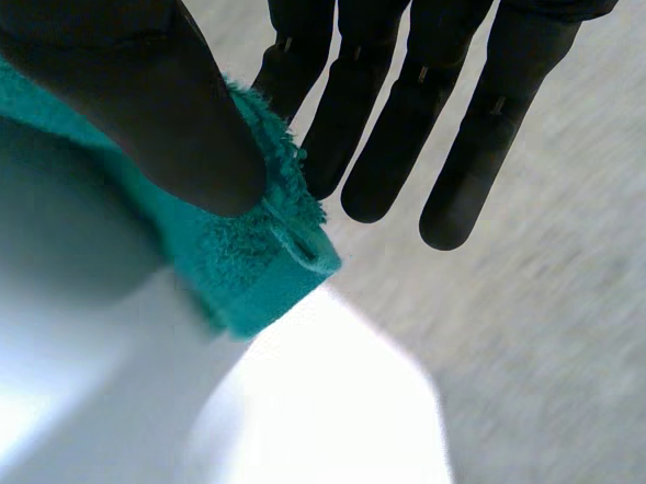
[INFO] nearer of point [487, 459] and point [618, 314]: Point [618, 314]
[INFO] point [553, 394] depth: 25.5 inches
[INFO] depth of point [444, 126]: 21.6 inches
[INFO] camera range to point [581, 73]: 20.8 inches
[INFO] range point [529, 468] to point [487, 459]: 2.5 inches
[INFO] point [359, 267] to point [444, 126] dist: 8.6 inches
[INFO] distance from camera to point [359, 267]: 24.0 inches
